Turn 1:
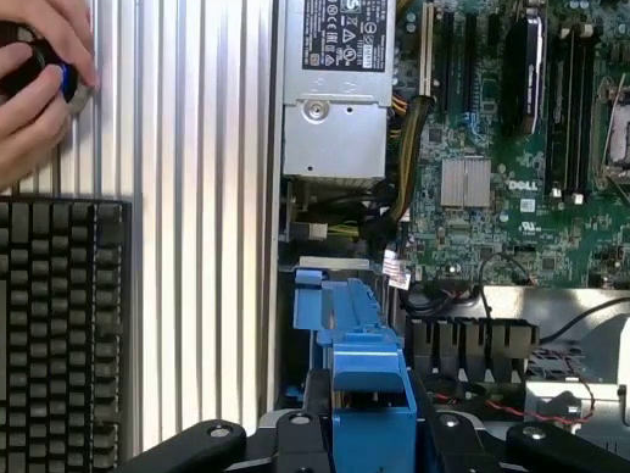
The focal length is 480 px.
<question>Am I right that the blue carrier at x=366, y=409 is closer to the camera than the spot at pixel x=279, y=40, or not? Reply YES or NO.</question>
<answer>YES</answer>
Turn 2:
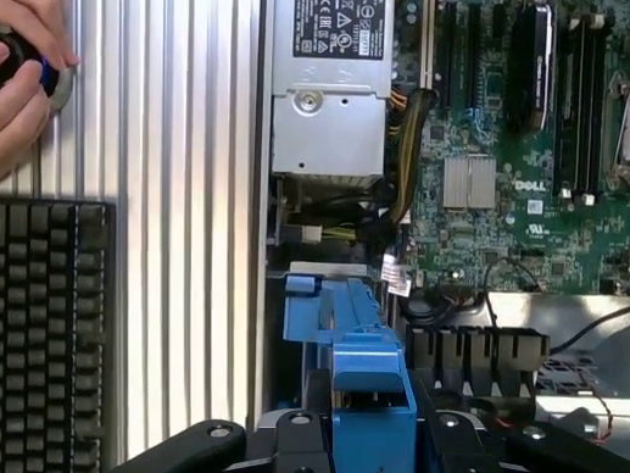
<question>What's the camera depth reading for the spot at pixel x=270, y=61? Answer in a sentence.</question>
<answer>The estimated depth of the spot at pixel x=270, y=61 from the camera is 26.6 centimeters.</answer>
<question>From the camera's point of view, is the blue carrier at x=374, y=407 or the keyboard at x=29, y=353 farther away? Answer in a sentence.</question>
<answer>Of the keyboard at x=29, y=353 and the blue carrier at x=374, y=407, the one sitting further away is the keyboard.</answer>
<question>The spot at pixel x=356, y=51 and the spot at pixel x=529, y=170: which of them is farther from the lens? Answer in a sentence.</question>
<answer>Of the two, the spot at pixel x=356, y=51 and the spot at pixel x=529, y=170, the farther is the spot at pixel x=529, y=170.</answer>
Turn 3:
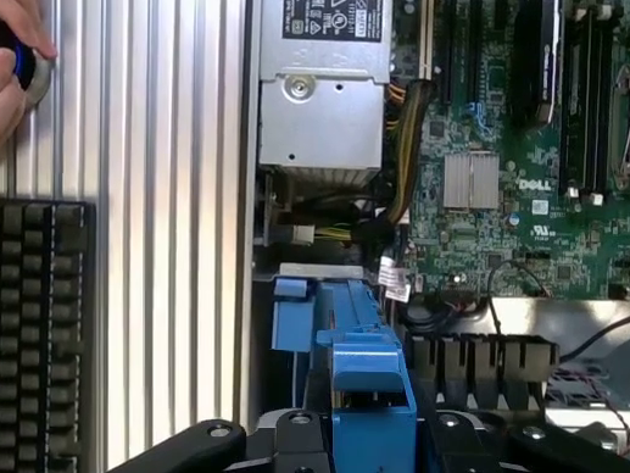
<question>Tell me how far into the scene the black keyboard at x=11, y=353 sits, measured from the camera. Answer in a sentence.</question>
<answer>The camera sees the black keyboard at x=11, y=353 at a depth of 39.0 centimeters.</answer>
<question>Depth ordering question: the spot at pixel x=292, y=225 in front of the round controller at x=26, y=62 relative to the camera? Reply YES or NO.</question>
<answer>YES</answer>
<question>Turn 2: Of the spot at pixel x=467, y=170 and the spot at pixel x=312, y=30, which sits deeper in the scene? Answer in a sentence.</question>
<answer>Between the spot at pixel x=312, y=30 and the spot at pixel x=467, y=170, the one that lies farther from the camera is the spot at pixel x=467, y=170.</answer>
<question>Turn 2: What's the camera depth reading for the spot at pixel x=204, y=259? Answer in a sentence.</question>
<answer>The estimated depth of the spot at pixel x=204, y=259 from the camera is 45.0 centimeters.</answer>
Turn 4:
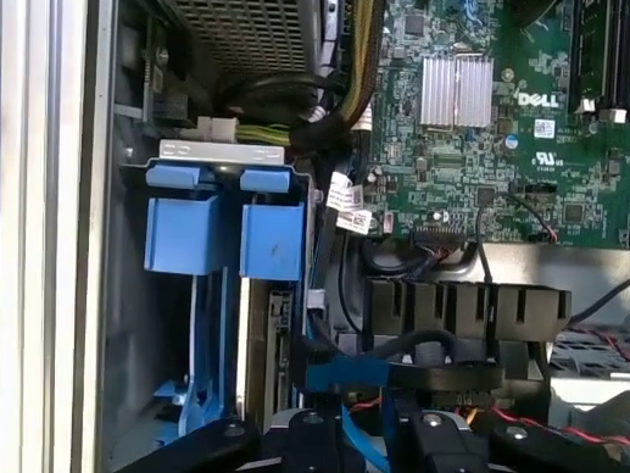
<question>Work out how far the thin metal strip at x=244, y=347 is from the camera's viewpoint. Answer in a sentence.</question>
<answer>The distance from the camera to the thin metal strip at x=244, y=347 is 18.0 centimeters.</answer>
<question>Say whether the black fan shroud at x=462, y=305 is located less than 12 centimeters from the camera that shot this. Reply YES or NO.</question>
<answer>NO</answer>
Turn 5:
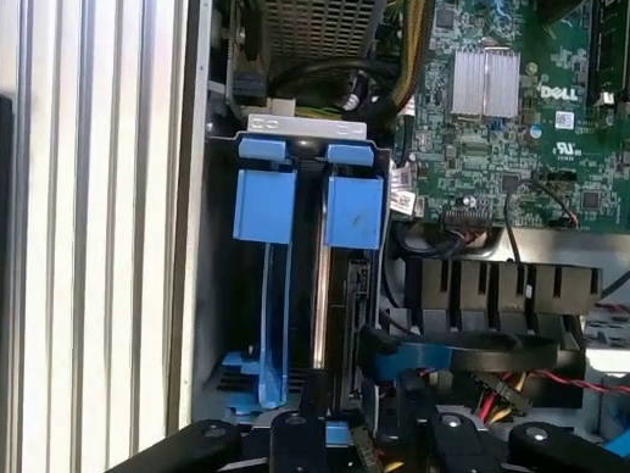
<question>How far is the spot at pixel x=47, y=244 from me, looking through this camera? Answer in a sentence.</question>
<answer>The distance between the lens and the spot at pixel x=47, y=244 is 33.5 centimeters.</answer>
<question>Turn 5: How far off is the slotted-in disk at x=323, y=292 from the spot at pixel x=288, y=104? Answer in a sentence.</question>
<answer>The 3D distance between the spot at pixel x=288, y=104 and the slotted-in disk at x=323, y=292 comes to 9.9 centimeters.</answer>
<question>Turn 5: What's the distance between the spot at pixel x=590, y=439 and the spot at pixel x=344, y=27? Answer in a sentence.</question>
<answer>The distance of the spot at pixel x=590, y=439 from the spot at pixel x=344, y=27 is about 23.9 centimeters.</answer>
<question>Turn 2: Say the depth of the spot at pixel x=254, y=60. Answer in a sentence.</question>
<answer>Looking through the camera, the spot at pixel x=254, y=60 is about 43.7 centimeters away.</answer>
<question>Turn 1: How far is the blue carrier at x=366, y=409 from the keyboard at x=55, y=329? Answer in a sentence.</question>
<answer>The straight-line distance between the blue carrier at x=366, y=409 and the keyboard at x=55, y=329 is 41.8 centimeters.</answer>
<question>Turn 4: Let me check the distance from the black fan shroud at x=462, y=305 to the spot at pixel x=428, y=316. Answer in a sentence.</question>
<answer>The distance separating the black fan shroud at x=462, y=305 and the spot at pixel x=428, y=316 is roughly 1.8 centimeters.</answer>
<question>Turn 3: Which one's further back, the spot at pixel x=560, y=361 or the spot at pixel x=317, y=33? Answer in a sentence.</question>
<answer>Between the spot at pixel x=560, y=361 and the spot at pixel x=317, y=33, the object deeper in the scene is the spot at pixel x=560, y=361.</answer>
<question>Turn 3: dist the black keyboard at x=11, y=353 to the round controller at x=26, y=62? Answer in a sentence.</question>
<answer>The 3D distance between the black keyboard at x=11, y=353 and the round controller at x=26, y=62 comes to 23.6 centimeters.</answer>
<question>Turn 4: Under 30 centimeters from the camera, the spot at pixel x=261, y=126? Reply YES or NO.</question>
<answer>YES</answer>
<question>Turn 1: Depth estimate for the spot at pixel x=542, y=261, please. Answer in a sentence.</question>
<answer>Along the camera's viewing axis, the spot at pixel x=542, y=261 is 43.8 centimeters out.</answer>
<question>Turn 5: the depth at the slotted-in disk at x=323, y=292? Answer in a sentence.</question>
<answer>The slotted-in disk at x=323, y=292 lies at roughly 18.9 centimeters from the camera.</answer>
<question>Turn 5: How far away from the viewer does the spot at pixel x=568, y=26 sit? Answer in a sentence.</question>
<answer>The z-distance from the camera to the spot at pixel x=568, y=26 is 32.0 centimeters.</answer>
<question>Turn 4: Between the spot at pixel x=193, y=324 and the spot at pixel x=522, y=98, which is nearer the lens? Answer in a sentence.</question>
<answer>The spot at pixel x=522, y=98 and the spot at pixel x=193, y=324 differ in depth, and the closer of them is the spot at pixel x=193, y=324.</answer>
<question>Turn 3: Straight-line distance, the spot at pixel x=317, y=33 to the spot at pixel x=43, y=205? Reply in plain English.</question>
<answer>Straight-line distance, the spot at pixel x=317, y=33 to the spot at pixel x=43, y=205: 27.6 centimeters.</answer>
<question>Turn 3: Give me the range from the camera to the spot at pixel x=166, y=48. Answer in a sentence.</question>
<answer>The camera is separated from the spot at pixel x=166, y=48 by 41.8 centimeters.</answer>
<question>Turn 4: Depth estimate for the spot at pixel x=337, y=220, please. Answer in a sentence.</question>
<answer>Along the camera's viewing axis, the spot at pixel x=337, y=220 is 24.8 centimeters out.</answer>
